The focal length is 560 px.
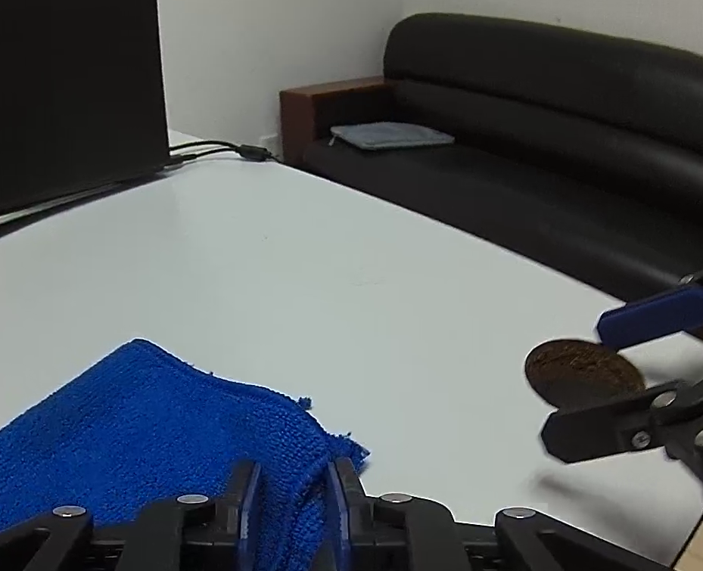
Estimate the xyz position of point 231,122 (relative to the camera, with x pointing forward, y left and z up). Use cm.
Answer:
(206.9, 44.2, 62.4)

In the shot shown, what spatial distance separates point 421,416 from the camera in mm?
225

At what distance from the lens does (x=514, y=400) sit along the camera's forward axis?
0.231m

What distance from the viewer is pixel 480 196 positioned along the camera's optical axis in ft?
5.240

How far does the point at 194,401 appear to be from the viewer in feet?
0.697

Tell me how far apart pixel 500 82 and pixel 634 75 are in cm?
53.1

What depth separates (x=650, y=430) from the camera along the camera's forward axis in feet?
0.491

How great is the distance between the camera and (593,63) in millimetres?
1677

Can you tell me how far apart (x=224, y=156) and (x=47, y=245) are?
0.731ft

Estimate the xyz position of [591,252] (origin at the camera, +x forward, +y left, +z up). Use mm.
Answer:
(1326, -596, 89)

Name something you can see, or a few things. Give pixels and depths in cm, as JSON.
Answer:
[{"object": "black sofa", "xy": [570, 133], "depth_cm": 176.5}, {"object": "blue towel", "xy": [131, 443], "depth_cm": 19.1}, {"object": "pale grey table", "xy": [320, 262], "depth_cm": 34.5}]

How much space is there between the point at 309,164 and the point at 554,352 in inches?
73.84

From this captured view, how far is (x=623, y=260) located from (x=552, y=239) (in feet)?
0.662

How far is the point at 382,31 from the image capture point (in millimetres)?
2377

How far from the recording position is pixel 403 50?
2.281 metres

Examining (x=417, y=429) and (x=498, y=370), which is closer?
(x=417, y=429)

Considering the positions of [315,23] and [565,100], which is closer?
[565,100]

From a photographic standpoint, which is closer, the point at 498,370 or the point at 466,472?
the point at 466,472
